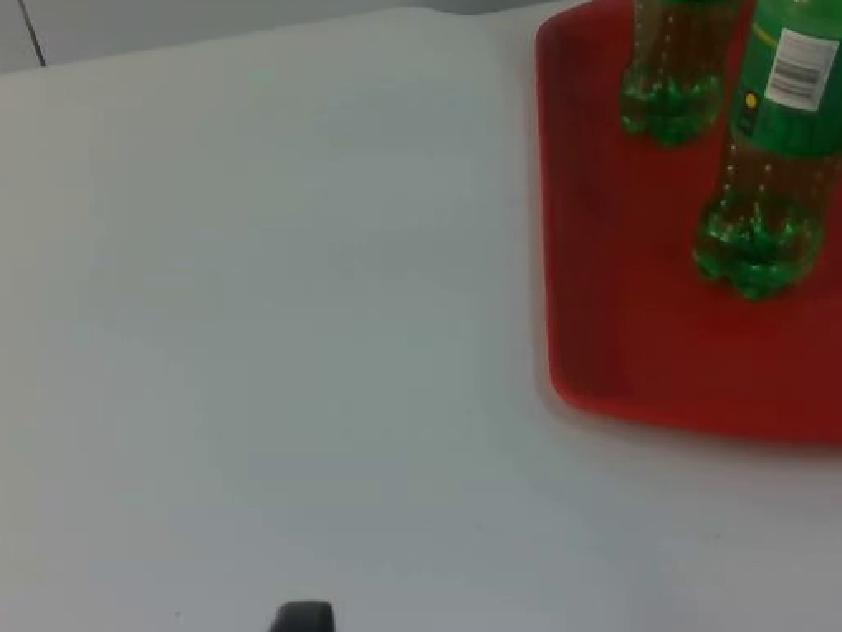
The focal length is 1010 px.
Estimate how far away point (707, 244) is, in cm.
53.3
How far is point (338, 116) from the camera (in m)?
0.662
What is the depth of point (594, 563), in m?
0.444
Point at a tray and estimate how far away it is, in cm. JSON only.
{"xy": [654, 344], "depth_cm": 51.8}
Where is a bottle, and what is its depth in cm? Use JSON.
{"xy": [687, 17], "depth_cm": 55.4}
